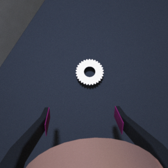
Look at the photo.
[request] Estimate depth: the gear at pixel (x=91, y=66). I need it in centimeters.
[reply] 22.2
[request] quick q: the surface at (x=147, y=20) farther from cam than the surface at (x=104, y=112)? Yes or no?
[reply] yes
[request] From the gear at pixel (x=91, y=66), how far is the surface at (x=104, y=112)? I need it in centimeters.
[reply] 6.2
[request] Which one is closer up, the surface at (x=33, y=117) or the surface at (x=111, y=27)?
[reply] surface at (x=33, y=117)
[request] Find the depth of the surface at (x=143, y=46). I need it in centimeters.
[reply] 24.1
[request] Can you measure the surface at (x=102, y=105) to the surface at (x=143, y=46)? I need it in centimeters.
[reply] 10.4
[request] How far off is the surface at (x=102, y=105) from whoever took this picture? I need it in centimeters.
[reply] 21.6
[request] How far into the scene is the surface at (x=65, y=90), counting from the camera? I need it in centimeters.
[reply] 22.2
